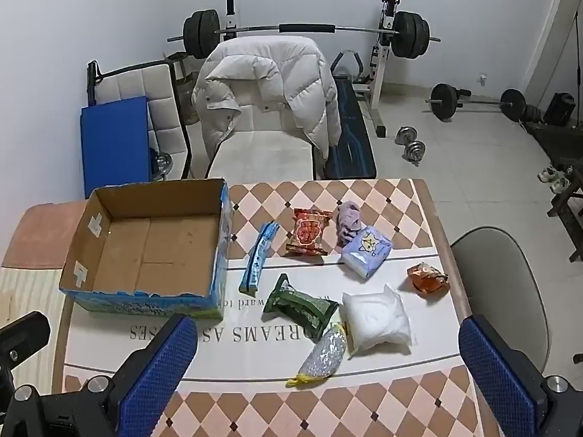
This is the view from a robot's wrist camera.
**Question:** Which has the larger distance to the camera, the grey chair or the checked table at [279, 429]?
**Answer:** The grey chair.

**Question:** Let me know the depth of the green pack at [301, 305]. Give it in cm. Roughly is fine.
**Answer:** Approx. 53 cm.

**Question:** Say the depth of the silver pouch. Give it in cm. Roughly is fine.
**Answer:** Approx. 49 cm.

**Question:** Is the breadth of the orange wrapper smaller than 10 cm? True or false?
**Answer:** True.

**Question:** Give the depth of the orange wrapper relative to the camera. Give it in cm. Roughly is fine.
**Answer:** Approx. 58 cm.

